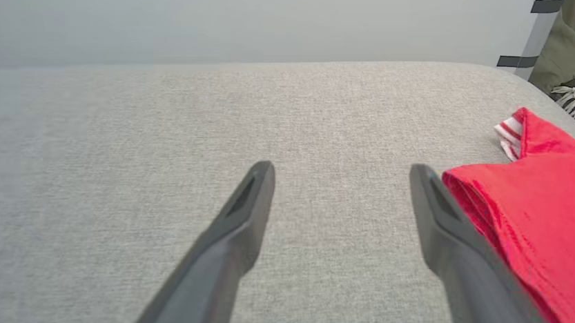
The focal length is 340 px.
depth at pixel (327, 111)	297 millimeters.
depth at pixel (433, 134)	270 millimeters.
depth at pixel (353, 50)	552 millimeters.
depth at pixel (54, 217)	220 millimeters.
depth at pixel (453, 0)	474 millimeters.
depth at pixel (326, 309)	171 millimeters.
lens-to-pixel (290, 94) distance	324 millimeters.
